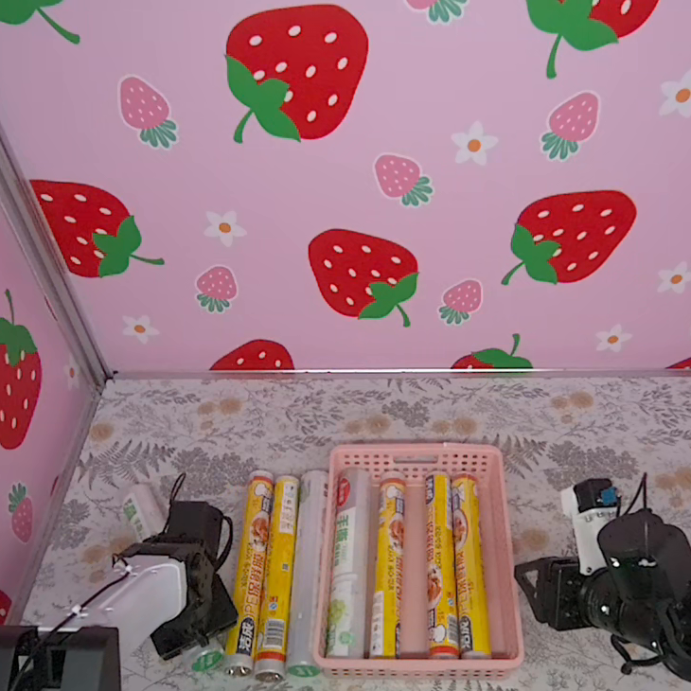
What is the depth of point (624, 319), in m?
1.191
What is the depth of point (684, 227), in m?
1.058
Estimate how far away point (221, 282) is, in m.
1.131
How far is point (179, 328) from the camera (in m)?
1.206
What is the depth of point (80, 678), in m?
0.462
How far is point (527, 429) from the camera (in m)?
1.165
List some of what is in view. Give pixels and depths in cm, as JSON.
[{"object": "white green plastic wrap roll", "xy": [353, 532], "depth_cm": 98.1}, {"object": "pink perforated plastic basket", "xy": [490, 461], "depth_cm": 103.1}]
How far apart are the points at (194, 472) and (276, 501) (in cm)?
16.6
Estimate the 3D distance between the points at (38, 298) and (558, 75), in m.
0.835
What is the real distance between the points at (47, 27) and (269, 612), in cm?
77.5
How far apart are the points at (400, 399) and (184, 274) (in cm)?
41.3
